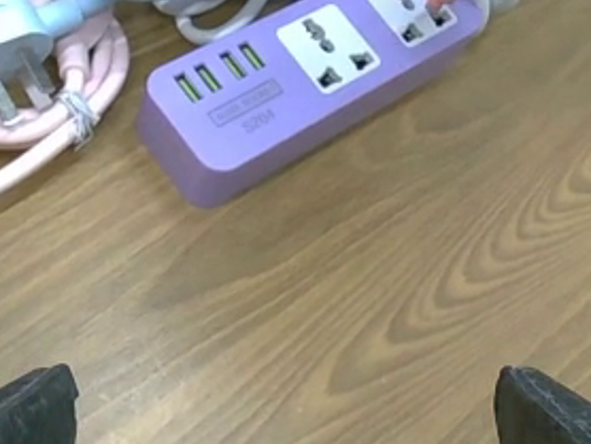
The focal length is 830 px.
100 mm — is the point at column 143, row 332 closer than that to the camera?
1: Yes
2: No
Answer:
2
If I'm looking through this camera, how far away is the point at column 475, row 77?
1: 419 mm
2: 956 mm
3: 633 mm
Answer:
1
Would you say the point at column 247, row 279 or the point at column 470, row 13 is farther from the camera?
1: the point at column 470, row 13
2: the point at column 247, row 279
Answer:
1
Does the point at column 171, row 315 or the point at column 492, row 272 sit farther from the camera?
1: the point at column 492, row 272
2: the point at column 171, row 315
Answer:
1
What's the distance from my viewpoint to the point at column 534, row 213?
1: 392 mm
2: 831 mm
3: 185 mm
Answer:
1
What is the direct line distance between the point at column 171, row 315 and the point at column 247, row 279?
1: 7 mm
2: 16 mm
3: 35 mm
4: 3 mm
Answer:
3
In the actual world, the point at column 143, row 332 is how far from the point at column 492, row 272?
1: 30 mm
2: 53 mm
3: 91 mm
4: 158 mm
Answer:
4
